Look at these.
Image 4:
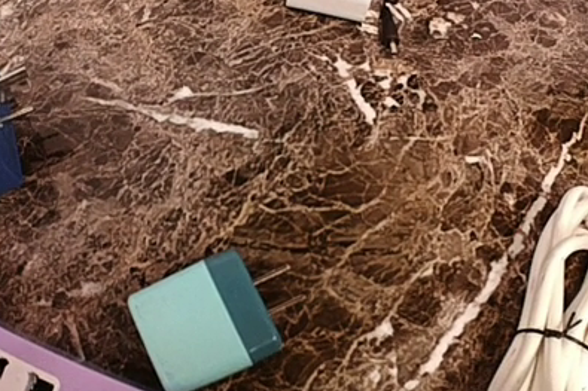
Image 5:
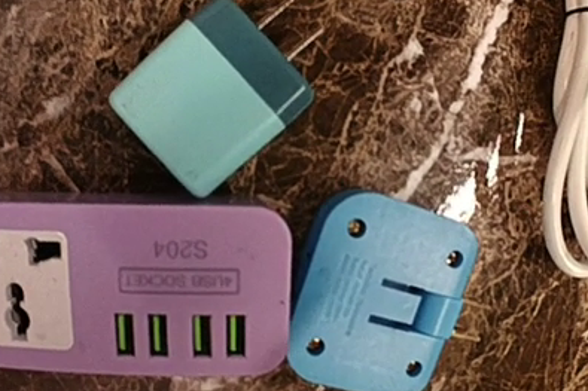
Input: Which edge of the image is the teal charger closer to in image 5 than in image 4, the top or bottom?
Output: top
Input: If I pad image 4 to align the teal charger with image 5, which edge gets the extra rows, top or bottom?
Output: bottom
